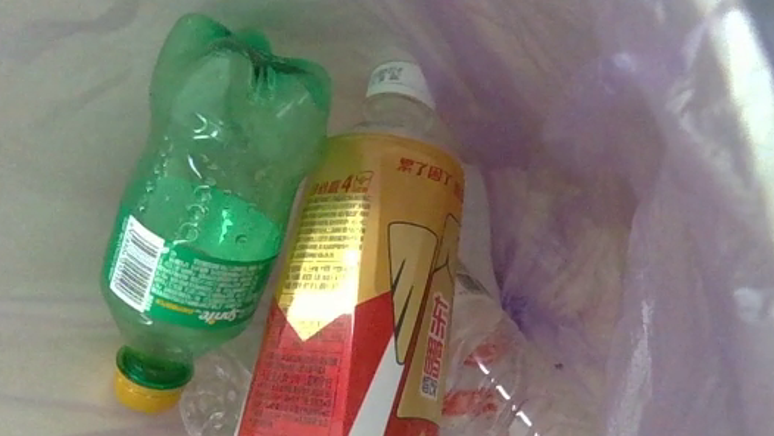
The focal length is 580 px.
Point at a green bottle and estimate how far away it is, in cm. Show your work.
Pixel: (240, 112)
Endpoints: (123, 200), (281, 241)
Apparent size = √((281 − 123)² + (241 − 200)²) = 163 px
Actual size ≈ 5.8 cm
Distance = focal length × actual size / apparent size = 580 × 5.8 / 163 = 20.6 cm
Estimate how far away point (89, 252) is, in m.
0.270
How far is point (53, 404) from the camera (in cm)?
27.0
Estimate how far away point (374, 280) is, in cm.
20.1
